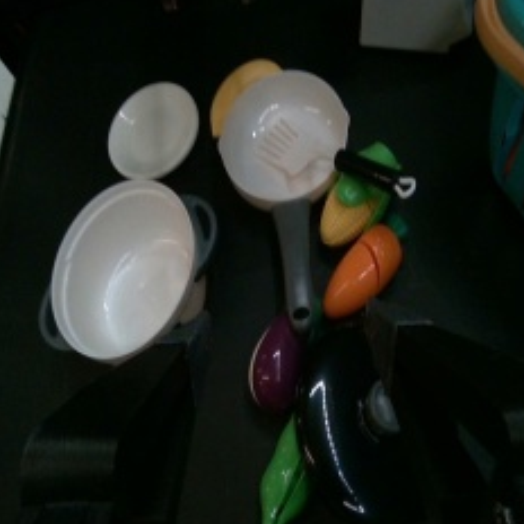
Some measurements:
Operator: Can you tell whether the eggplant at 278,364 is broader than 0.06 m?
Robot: no
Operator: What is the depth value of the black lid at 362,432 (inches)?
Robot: Close to 9.1 in.
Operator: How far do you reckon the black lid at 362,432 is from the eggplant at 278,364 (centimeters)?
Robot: Roughly 6.9 cm in a straight line.
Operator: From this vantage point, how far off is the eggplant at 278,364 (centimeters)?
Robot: Depth: 26.3 cm.
